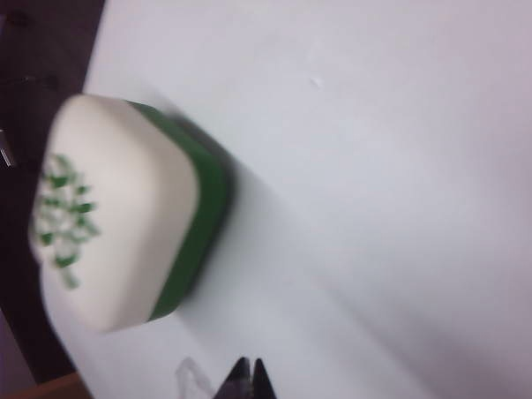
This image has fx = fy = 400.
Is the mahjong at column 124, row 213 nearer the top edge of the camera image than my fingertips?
yes
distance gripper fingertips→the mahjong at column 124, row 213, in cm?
approximately 9.7 cm
